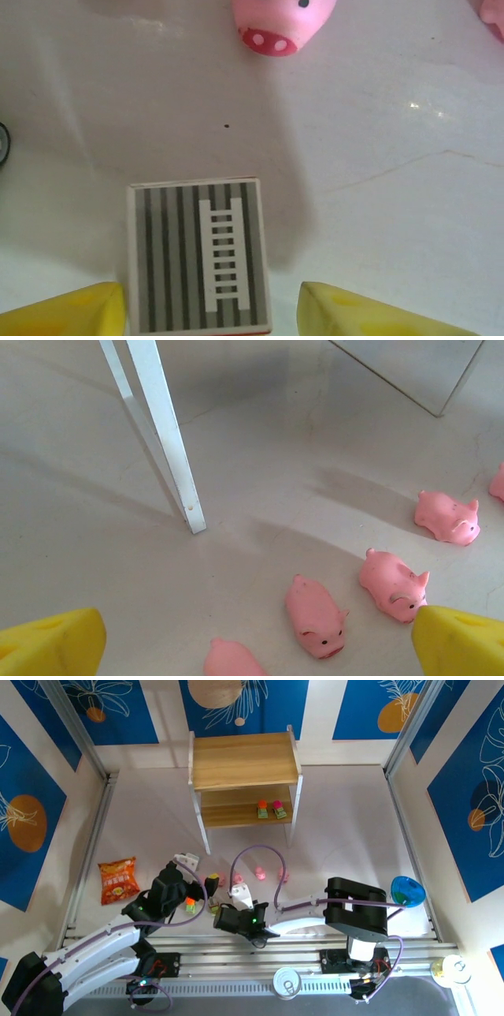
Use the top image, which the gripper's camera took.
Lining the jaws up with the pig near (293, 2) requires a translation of 2.0 cm to the right and 7.0 cm up.
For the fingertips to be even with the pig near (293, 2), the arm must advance 3.5 cm.
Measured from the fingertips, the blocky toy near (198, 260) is 3.3 cm away.
